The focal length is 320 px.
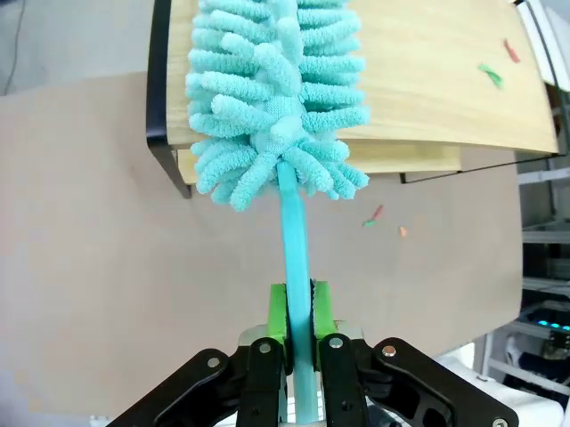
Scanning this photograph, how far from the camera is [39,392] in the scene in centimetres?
41.4

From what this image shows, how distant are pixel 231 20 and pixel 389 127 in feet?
0.433

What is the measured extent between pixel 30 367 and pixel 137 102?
0.521 meters

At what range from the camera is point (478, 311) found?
0.658 meters

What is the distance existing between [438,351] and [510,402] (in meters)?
0.236

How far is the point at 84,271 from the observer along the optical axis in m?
0.451

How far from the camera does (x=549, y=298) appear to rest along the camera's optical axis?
182.8cm

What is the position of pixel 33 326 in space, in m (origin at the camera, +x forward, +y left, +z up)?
(0.421, 0.441, -0.189)

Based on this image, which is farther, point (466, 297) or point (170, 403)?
point (466, 297)

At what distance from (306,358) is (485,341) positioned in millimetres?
2408

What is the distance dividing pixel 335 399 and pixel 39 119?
1.975 feet

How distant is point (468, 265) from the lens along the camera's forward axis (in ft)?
2.121

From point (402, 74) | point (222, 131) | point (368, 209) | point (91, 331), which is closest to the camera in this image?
point (222, 131)

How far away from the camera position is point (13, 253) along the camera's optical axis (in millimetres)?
414

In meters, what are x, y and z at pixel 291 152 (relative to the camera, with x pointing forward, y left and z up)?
(0.126, -0.002, 0.026)

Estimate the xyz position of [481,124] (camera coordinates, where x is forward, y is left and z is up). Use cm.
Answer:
(23.1, -16.6, 7.9)

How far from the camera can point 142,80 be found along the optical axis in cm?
47.7

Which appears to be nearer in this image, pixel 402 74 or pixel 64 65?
pixel 402 74

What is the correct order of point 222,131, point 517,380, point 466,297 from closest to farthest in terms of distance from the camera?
point 222,131 < point 466,297 < point 517,380

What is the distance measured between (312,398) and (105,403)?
0.535m

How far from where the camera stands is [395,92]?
20.8 cm

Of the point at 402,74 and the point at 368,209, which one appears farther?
the point at 368,209

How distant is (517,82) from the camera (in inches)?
9.91
